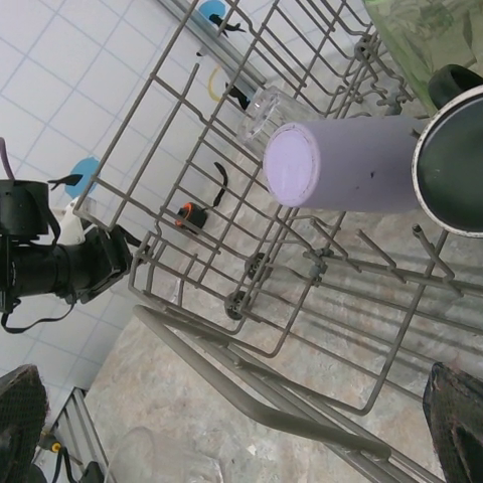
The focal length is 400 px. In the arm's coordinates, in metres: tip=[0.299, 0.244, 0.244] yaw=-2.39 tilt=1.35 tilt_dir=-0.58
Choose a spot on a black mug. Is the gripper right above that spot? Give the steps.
Black mug: pixel (477, 166)
Where the gripper would land: right of the picture
Error right in the picture ≈ 0.070 m (as if seen from straight overhead; perspective puts the point's pixel left of the landing spot)
Error up in the picture ≈ 0.132 m
Picture right, in the arm's axes = (cos(yaw), sin(yaw)) = (cos(-2.39), sin(-2.39)) = (-0.731, -0.683)
Picture up, in the arm's axes = (-sin(yaw), cos(yaw)) = (0.683, -0.731)
Move = error right · picture right + error up · picture up = 0.070 · (-0.731, -0.683) + 0.132 · (0.683, -0.731) = (0.039, -0.144) m
New position = tip + move = (0.299, 0.244) + (0.039, -0.144) = (0.338, 0.100) m
Length of the move = √(0.039² + (-0.144)²) = 0.149 m
Lined up (within 0.02 m)? 0.149 ≥ 0.02, so no
